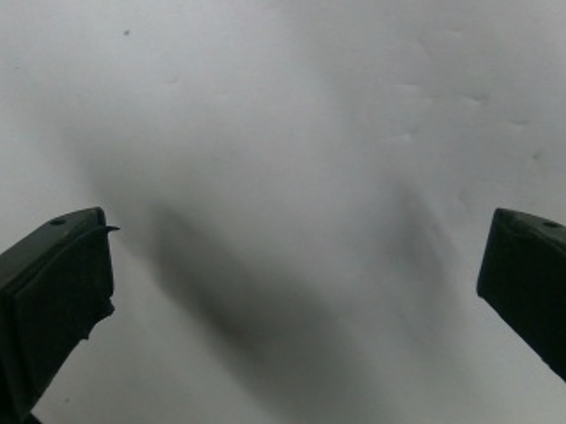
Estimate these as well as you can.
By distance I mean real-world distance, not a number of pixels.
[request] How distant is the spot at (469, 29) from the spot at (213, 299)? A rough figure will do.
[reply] About 4 inches.
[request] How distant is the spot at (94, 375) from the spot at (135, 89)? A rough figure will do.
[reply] About 4 inches.
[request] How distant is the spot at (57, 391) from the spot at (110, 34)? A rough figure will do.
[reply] About 4 inches.
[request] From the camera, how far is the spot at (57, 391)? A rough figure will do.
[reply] About 5 inches.
